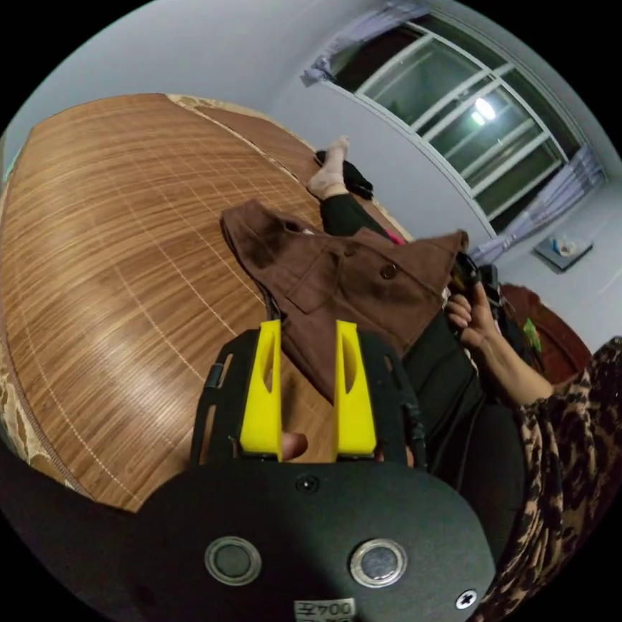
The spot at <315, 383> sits twenty-eight centimetres from the camera.
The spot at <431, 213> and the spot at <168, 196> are two hundred forty-seven centimetres apart.
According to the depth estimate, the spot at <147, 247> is twenty-three centimetres from the camera.
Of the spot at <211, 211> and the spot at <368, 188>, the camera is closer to the spot at <211, 211>.
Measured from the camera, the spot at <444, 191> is one hundred seventy-one centimetres away.
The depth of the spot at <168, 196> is thirty centimetres.
